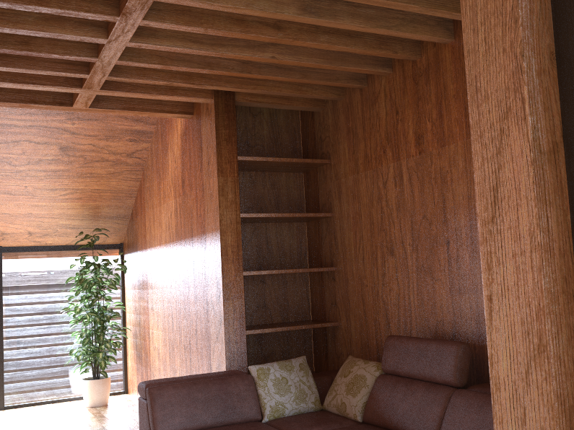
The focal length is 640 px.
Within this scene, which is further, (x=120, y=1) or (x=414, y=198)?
(x=414, y=198)

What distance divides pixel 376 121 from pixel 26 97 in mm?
2218

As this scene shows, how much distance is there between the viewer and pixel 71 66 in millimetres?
3569

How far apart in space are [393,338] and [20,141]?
352cm

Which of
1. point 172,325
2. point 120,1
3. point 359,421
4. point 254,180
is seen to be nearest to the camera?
point 120,1

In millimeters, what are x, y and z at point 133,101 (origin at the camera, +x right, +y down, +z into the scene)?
(-1048, -775, 4401)

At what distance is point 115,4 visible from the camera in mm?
2853

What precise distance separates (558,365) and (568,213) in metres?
0.18

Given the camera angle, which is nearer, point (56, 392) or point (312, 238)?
point (312, 238)

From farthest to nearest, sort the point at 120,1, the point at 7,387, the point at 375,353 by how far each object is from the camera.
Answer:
the point at 7,387, the point at 375,353, the point at 120,1

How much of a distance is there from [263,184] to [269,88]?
0.87 m

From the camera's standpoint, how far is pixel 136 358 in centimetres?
625

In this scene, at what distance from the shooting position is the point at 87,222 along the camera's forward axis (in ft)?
20.8

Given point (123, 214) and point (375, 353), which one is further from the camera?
point (123, 214)

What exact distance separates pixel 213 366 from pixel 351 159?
65.0 inches

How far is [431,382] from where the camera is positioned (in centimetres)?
312

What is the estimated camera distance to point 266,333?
4.61 m

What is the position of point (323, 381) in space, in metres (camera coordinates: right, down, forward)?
(0.23, 1.04, 3.99)

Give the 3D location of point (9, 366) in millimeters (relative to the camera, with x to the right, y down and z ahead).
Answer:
(-2671, 1459, 6226)

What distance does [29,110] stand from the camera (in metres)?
5.04

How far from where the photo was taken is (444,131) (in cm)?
340

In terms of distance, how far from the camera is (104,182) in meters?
5.94

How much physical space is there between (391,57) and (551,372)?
3.03 m
